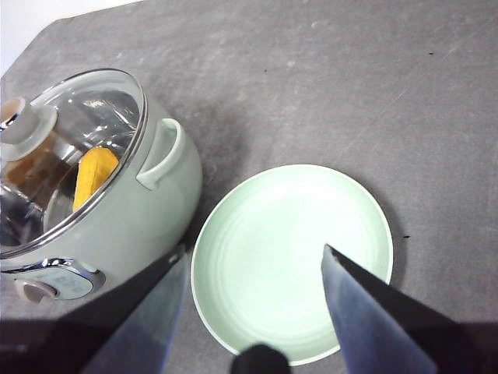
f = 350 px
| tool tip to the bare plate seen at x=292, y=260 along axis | 0.18 meters |
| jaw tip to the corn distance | 0.33 meters |
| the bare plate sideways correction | 0.04 meters to the right |
